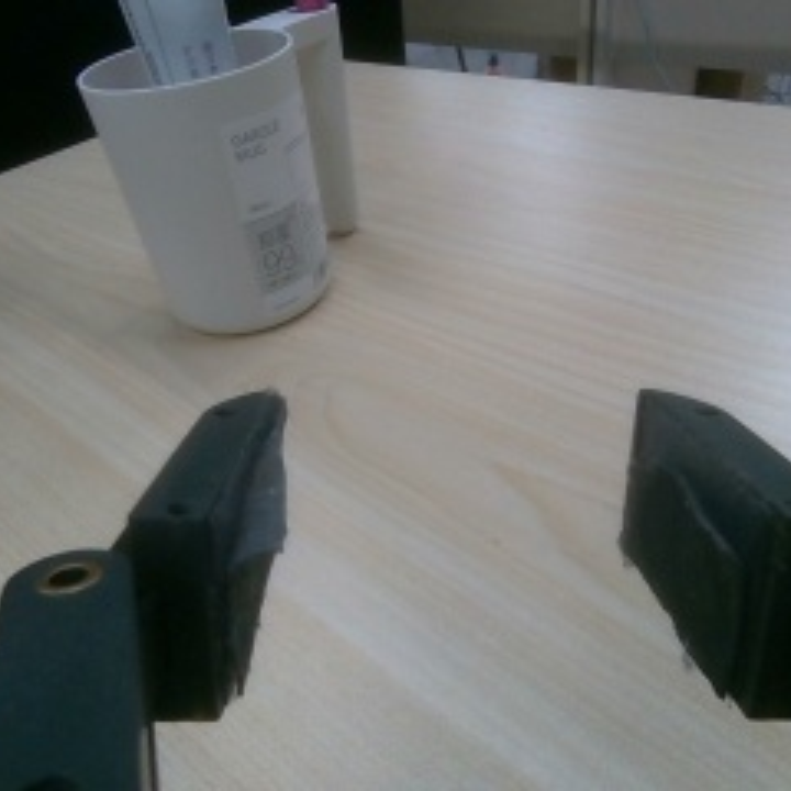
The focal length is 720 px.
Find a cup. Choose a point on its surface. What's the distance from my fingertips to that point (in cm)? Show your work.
Where the fingertips would meet: at (447, 437), depth ≈ 11.2 cm
Cup: at (205, 140), depth ≈ 23.1 cm
Forward = object depth - fingertip depth = 23.1 - 11.2 = 11.9 cm
Right of the fingertips ≈ -6.8 cm
Down from the fingertips ≈ -8.9 cm
Straight-line distance = √(forward² + right² + down²) = √(11.9² + (-6.8)² + (-8.9)²) = 16.3 cm
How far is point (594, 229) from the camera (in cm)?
31.9
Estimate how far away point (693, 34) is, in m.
1.441
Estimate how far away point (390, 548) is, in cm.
19.1
